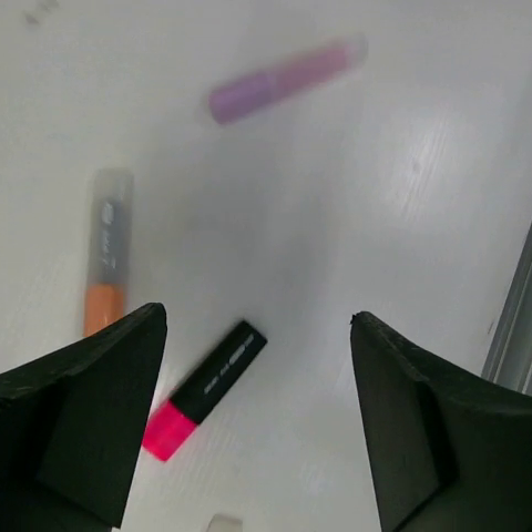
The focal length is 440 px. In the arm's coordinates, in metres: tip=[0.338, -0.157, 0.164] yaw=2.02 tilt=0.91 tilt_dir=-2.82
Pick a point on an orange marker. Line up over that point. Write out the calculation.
Orange marker: at (104, 299)
Where the gripper would land: (229, 298)
Error right in the picture: about -0.078 m
Error up in the picture: about -0.001 m
Picture right, in the arm's axes = (cos(yaw), sin(yaw)) = (cos(2.02), sin(2.02)) = (-0.434, 0.901)
Picture up, in the arm's axes = (-sin(yaw), cos(yaw)) = (-0.901, -0.434)
Move = error right * picture right + error up * picture up = -0.078 * (-0.434, 0.901) + (-0.001) * (-0.901, -0.434) = (0.035, -0.070) m
New position = tip + move = (0.338, -0.157) + (0.035, -0.070) = (0.373, -0.227) m
Distance to move = sqrt(0.035^2 + (-0.070)^2) = 0.078 m
Lined up before moving (within 0.02 m)? 0.078 >= 0.02, so no
